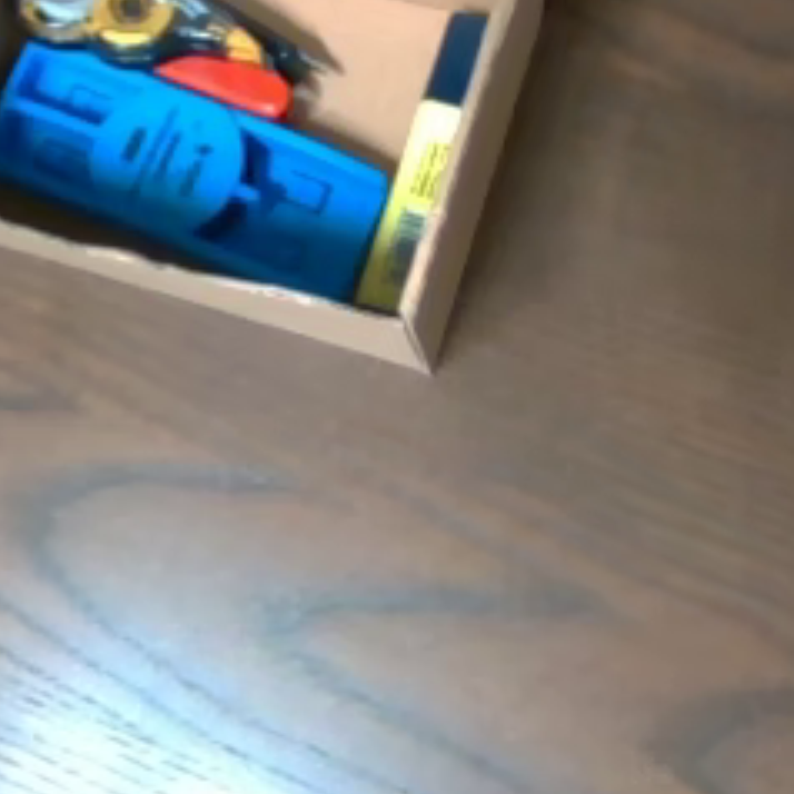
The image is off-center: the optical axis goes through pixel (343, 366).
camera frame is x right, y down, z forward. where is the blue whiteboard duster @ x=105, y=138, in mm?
[-83, -79, 376]
